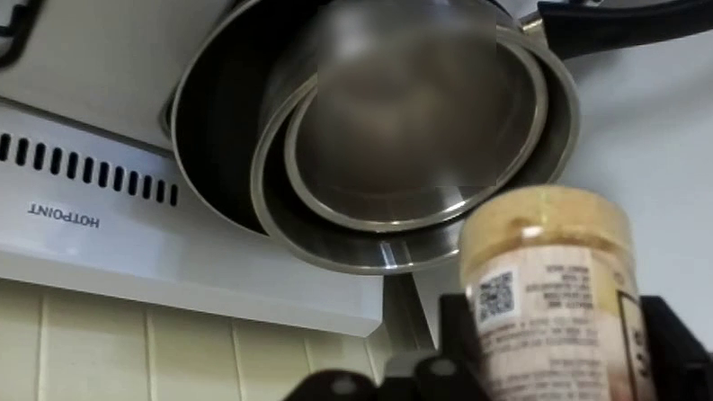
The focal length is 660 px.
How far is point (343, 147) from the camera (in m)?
0.477
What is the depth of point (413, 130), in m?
0.488
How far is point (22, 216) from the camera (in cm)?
44.5
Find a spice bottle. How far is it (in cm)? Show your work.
Pixel: (547, 242)
Endpoints: (482, 351), (643, 325)
Apparent size = √((643 − 482)² + (351 − 325)²) = 163 px
Real size ≈ 3.6 cm
Distance = focal length × real size / apparent size = 660 × 3.6 / 163 = 14.6 cm
